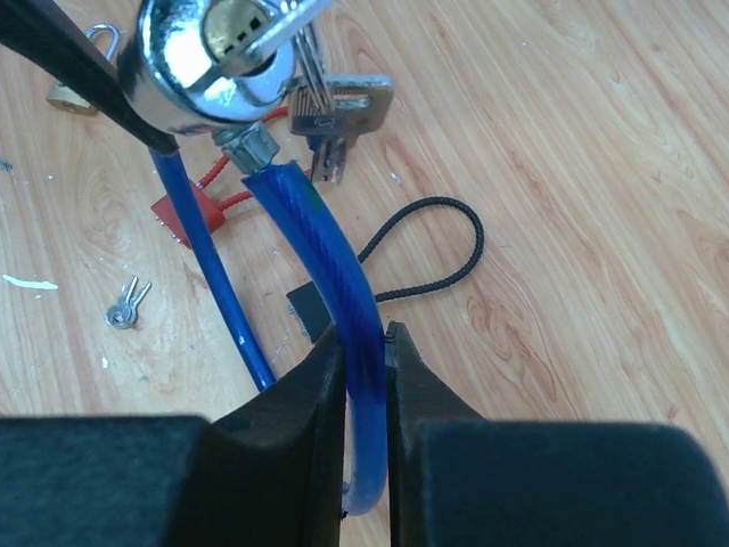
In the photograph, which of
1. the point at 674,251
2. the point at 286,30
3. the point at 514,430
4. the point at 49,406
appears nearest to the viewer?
the point at 514,430

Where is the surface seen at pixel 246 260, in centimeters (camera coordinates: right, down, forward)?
(-7.6, -0.9, 32.2)

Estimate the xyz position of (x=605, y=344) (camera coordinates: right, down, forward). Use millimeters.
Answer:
(159, 47, 313)

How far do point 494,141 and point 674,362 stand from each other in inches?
7.71

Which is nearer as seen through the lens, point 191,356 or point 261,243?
point 191,356

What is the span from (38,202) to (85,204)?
0.030m

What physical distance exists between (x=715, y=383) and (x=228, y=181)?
0.352m

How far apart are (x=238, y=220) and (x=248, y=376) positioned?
10.3 cm

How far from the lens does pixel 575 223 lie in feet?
1.112

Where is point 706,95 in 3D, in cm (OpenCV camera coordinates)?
(27.7, -14.4, 37.8)

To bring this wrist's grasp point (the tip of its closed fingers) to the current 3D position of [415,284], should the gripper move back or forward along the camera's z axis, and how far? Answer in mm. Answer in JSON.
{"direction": "forward", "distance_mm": 172}

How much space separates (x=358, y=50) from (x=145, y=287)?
0.763 ft

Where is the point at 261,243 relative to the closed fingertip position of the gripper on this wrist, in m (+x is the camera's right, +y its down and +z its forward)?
(-0.069, -0.039, 0.177)

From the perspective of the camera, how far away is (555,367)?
1.010ft

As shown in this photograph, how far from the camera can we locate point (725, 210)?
1.137ft

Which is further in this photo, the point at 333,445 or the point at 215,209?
the point at 215,209

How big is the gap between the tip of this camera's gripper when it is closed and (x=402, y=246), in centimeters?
18.5

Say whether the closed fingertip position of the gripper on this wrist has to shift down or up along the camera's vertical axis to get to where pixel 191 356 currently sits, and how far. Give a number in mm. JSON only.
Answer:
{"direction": "down", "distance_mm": 31}

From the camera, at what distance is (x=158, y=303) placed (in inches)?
12.28

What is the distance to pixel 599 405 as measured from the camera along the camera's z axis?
0.302 meters

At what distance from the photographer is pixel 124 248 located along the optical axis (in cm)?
32.2

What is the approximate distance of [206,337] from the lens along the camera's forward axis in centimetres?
30.6

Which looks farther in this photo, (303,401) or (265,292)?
(265,292)

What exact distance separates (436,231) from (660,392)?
0.179m

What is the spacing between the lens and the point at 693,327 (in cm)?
31.9

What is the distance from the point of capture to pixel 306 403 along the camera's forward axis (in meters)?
0.087

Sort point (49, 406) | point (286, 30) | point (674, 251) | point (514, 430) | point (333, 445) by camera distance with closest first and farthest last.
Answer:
point (514, 430) < point (286, 30) < point (333, 445) < point (49, 406) < point (674, 251)
